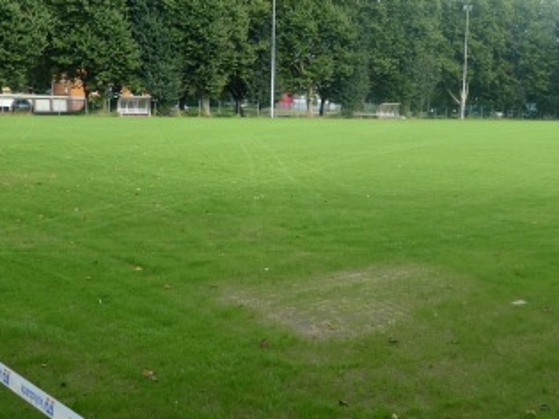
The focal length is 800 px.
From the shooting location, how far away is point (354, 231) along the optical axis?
12.8 meters

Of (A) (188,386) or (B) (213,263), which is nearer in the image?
(A) (188,386)

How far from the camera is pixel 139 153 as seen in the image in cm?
2618

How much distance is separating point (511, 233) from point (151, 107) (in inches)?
2423

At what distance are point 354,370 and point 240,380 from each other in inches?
38.4

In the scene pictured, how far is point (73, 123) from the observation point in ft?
152

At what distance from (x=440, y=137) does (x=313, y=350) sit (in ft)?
107

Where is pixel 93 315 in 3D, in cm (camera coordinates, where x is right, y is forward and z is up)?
(-187, 835, -107)

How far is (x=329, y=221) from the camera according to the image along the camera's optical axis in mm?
13822

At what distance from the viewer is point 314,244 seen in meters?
11.9

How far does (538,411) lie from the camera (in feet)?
19.1

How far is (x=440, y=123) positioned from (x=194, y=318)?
56771 mm

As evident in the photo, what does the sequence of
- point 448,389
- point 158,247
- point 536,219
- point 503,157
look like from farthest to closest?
point 503,157, point 536,219, point 158,247, point 448,389

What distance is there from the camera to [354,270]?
1018 cm

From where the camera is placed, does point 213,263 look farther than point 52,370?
Yes

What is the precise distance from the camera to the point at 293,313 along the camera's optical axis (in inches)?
330

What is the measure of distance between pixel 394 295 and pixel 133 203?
309 inches

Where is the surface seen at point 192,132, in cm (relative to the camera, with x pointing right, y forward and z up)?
(-408, 3893, 367)

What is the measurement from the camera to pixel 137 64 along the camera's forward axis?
6914cm

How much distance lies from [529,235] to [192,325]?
6.64 meters

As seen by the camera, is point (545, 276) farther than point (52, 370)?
Yes

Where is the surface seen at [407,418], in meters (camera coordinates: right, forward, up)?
(0.94, 5.76, -1.53)

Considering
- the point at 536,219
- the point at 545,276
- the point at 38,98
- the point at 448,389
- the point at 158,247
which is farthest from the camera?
the point at 38,98
